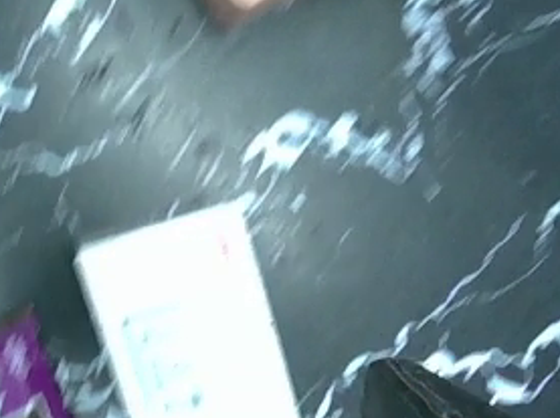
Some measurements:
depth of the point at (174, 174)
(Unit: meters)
I'd say 0.290m.
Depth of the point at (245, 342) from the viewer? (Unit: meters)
That's 0.262m.
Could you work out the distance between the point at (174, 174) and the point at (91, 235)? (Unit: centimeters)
~3.7cm
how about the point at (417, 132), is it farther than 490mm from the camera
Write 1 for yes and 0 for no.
0
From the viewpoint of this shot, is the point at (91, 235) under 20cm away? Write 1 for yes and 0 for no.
0
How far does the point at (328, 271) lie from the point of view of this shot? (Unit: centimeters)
I'd estimate 30.4cm.
